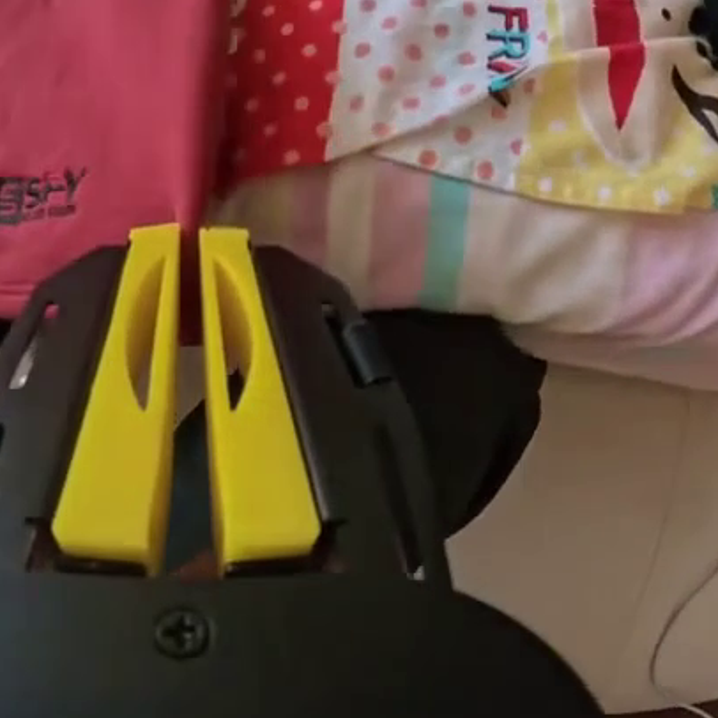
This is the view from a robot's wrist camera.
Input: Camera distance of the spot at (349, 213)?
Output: The z-distance from the camera to the spot at (349, 213) is 9.3 in.
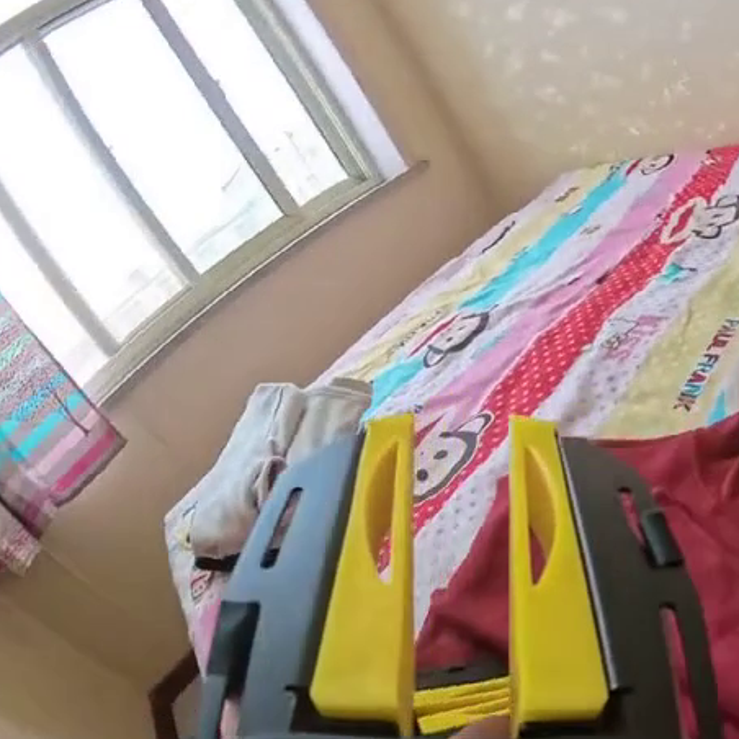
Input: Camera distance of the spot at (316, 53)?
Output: The z-distance from the camera to the spot at (316, 53) is 63.6 in.
